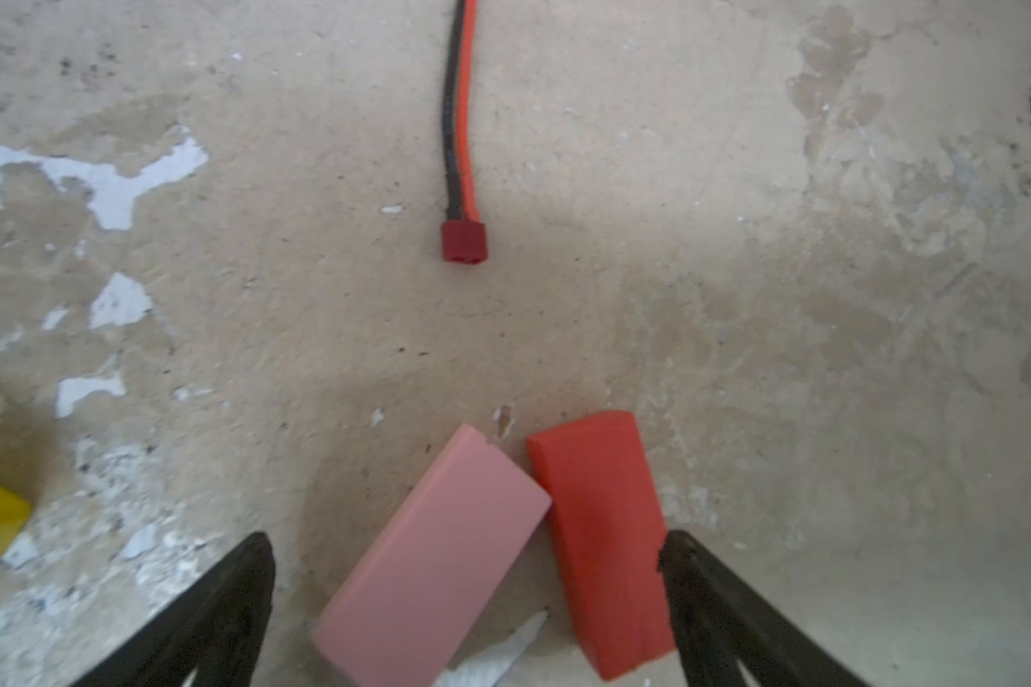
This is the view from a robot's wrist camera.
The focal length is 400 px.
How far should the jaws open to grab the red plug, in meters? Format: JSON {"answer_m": 0.013}
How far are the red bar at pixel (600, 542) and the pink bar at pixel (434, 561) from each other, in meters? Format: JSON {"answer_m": 0.045}
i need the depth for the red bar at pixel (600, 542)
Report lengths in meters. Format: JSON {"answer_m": 0.108}
